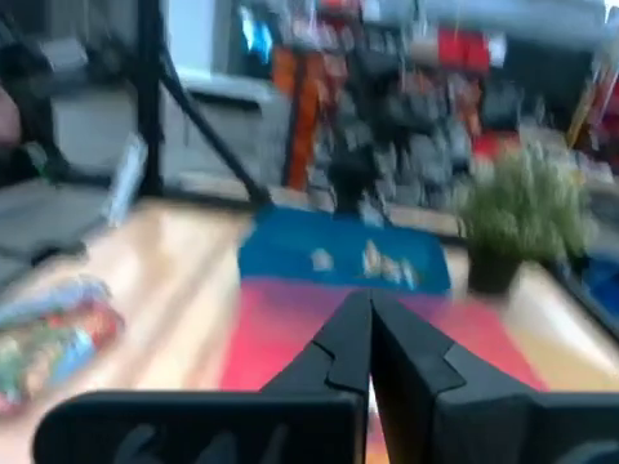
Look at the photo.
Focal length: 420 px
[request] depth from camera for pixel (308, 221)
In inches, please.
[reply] About 24.8 inches
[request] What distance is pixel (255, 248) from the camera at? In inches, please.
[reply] About 21.9 inches
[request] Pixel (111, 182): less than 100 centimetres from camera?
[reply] Yes
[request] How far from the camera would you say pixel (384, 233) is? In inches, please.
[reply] About 24.2 inches
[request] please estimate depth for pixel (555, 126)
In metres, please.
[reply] About 3.531 metres
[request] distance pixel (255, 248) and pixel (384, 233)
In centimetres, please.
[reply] About 19.3 centimetres
